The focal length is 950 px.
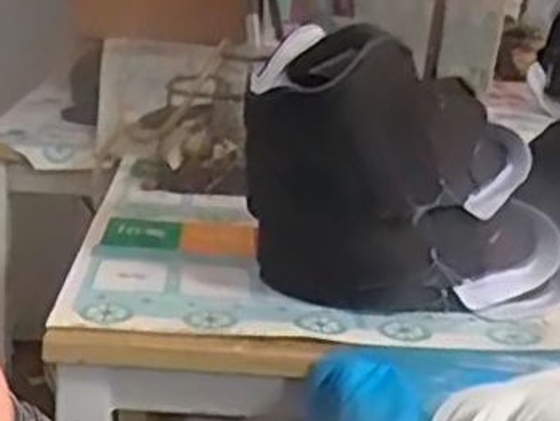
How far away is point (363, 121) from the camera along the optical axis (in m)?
0.734

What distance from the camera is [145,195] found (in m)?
1.042

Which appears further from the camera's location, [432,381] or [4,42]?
[4,42]

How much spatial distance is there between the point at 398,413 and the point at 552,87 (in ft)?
3.866

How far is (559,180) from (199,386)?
523mm

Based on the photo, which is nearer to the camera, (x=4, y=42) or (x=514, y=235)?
(x=514, y=235)

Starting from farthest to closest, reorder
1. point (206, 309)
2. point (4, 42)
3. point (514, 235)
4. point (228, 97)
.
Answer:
point (4, 42) → point (228, 97) → point (514, 235) → point (206, 309)

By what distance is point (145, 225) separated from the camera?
3.040 ft

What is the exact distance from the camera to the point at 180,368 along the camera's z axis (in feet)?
2.322

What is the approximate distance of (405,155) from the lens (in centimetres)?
74.6

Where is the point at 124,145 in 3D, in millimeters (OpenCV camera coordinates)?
(-194, -81, 1180)

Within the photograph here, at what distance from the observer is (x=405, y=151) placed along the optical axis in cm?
74.6

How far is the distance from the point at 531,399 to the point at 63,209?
5.415 feet

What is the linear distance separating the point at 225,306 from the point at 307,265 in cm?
8.1

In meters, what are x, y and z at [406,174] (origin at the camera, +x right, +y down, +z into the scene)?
(0.097, -0.028, 0.737)

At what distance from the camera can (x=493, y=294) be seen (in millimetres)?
800

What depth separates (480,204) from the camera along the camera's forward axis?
0.813 m

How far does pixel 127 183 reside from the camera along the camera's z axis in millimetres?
1061

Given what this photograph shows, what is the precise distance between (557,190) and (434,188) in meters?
0.362

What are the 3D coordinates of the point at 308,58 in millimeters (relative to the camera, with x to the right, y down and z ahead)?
(23, -120, 757)

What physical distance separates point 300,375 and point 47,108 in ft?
3.037

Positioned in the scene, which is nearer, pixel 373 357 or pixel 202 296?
pixel 373 357

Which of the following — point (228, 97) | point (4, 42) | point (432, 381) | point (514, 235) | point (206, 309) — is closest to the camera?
point (432, 381)
